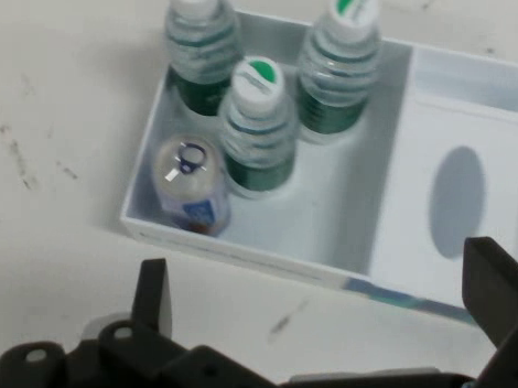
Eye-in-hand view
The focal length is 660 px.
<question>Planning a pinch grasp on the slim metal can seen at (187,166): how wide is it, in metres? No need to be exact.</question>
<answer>about 0.05 metres</answer>
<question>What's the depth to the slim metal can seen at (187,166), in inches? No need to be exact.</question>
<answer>about 18 inches</answer>
